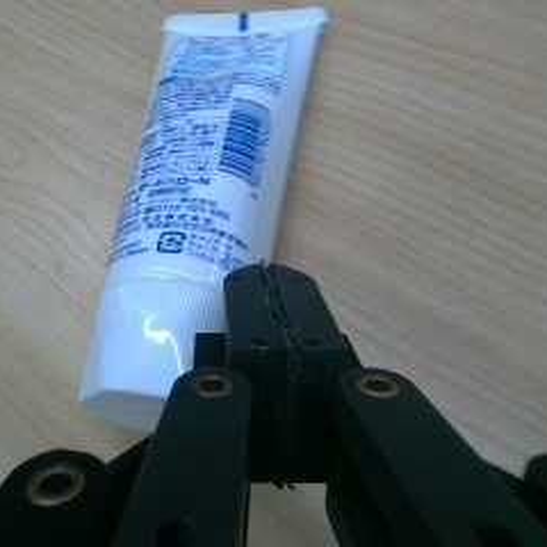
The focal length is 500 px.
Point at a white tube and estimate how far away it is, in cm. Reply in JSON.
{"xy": [203, 194], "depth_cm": 12.6}
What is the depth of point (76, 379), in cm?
14.2
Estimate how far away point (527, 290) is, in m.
0.137
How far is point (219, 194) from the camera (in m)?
0.127
